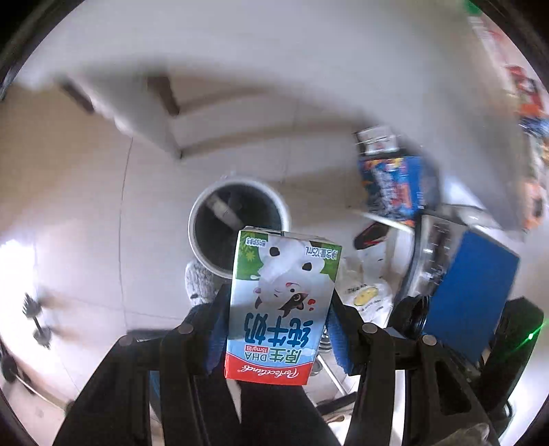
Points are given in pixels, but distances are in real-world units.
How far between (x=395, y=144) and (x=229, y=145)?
0.644m

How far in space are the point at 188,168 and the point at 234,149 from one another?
0.184 metres

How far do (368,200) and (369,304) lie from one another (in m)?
0.523

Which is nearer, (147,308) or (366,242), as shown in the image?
(147,308)

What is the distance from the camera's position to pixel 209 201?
0.490 m

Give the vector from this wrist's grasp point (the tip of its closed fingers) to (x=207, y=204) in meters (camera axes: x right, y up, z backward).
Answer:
(-0.168, 0.106, -0.363)

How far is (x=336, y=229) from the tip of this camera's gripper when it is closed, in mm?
864

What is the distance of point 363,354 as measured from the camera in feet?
0.210

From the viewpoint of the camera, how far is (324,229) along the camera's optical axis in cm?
92.1

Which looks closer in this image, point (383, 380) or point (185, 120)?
point (383, 380)

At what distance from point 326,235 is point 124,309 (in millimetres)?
931

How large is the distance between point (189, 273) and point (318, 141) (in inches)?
29.69

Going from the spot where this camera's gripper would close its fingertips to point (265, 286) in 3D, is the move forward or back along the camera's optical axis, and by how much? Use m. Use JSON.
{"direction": "back", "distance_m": 0.038}

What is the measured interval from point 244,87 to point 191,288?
2.617 ft

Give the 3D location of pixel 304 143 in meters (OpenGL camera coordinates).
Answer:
(0.116, 0.379, -0.829)

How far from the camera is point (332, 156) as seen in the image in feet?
2.918

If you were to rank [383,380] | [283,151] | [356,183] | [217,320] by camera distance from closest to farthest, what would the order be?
1. [383,380]
2. [217,320]
3. [283,151]
4. [356,183]

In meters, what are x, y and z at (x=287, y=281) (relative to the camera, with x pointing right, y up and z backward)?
(0.005, -0.022, -0.093)

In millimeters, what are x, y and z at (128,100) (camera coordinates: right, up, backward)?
(-163, 146, -152)

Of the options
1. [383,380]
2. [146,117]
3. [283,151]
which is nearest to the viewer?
[383,380]

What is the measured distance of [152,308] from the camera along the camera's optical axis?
2.257 feet

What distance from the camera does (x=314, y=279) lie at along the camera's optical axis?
0.094 metres

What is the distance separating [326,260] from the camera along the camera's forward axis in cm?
9.3

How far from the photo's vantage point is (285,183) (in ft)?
2.704

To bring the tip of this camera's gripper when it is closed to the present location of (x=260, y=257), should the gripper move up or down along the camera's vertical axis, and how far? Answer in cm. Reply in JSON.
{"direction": "up", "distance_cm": 2.4}

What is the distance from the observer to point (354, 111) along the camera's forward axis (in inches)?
35.76
